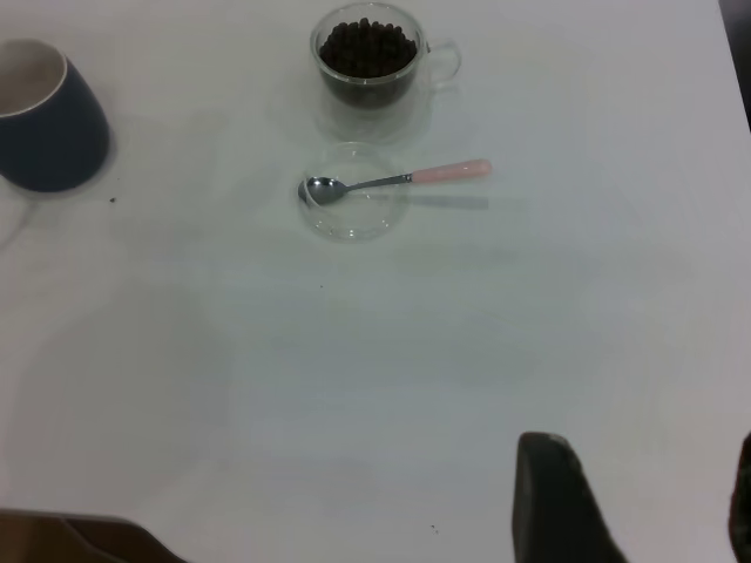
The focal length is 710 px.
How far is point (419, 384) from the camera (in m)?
0.489
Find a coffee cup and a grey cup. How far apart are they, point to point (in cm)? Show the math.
Coffee cup: at (367, 60), depth ≈ 54.2 cm
Grey cup: at (47, 119), depth ≈ 50.7 cm
Offset in the image plane ≈ 23.1 cm
Depth offset = 54.2 - 50.7 = 3.5 cm
Straight-line distance = sqrt(offset in the image plane^2 + depth offset^2) = sqrt(23.1^2 + 3.5^2) = 23.4 cm
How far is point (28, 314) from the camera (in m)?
0.520
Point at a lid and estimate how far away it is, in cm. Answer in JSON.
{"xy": [353, 214], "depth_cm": 55.6}
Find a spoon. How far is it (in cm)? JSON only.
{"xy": [405, 180], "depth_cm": 56.5}
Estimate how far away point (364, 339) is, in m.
0.506
